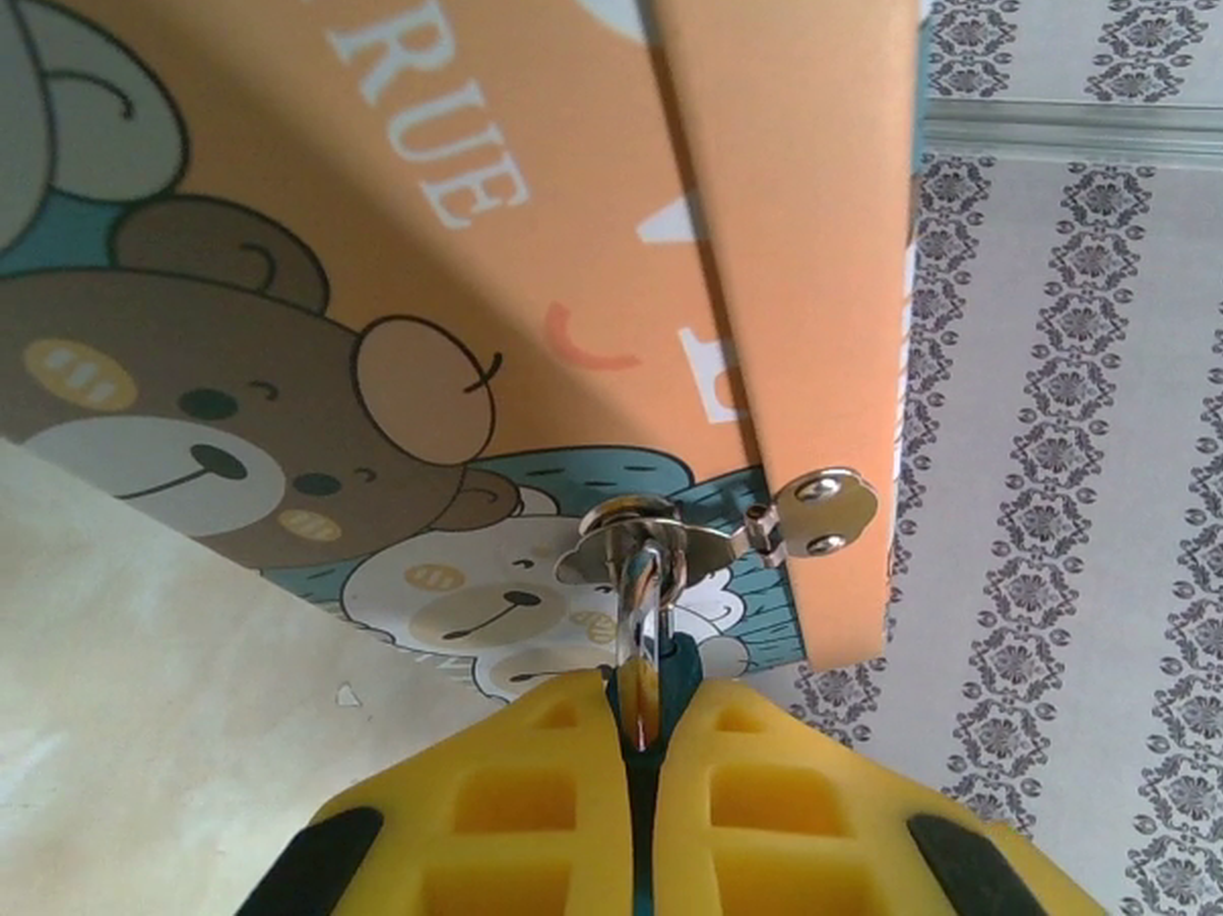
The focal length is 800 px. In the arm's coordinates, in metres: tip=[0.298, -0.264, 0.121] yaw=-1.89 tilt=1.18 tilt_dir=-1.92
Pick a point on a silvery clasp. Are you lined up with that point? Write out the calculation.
Silvery clasp: pixel (815, 516)
Going straight down, the gripper lands at: (50, 529)
Offset right in the image: about 0.015 m
Offset up in the image: about 0.024 m
Image right, in the arm's axes = (cos(yaw), sin(yaw)) = (cos(-1.89), sin(-1.89)) = (-0.314, -0.949)
Image up, in the arm's axes = (-sin(yaw), cos(yaw)) = (0.949, -0.314)
Move = offset right * image right + offset up * image up = 0.015 * (-0.314, -0.949) + 0.024 * (0.949, -0.314) = (0.018, -0.022) m
Target = tip + move = (0.298, -0.264) + (0.018, -0.022) = (0.316, -0.286) m
Length of the move = sqrt(0.018^2 + (-0.022)^2) = 0.028 m
Lined up (within 0.02 m)? 0.028 >= 0.02, so no
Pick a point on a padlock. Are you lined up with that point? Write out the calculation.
Padlock: pixel (642, 598)
Going straight down, the gripper lands at: (50, 529)
Offset right in the image: about 0.000 m
Offset up in the image: about 0.020 m (as if seen from straight overhead; perspective puts the point's pixel below the landing spot)
Image right, in the arm's axes = (cos(yaw), sin(yaw)) = (cos(-1.89), sin(-1.89)) = (-0.314, -0.949)
Image up, in the arm's axes = (-sin(yaw), cos(yaw)) = (0.949, -0.314)
Move = offset right * image right + offset up * image up = 0.000 * (-0.314, -0.949) + 0.020 * (0.949, -0.314) = (0.019, -0.006) m
Target = tip + move = (0.298, -0.264) + (0.019, -0.006) = (0.317, -0.270) m
Length of the move = sqrt(0.019^2 + (-0.006)^2) = 0.01992 m
Lined up (within 0.02 m)? 0.01992 < 0.02, so yes
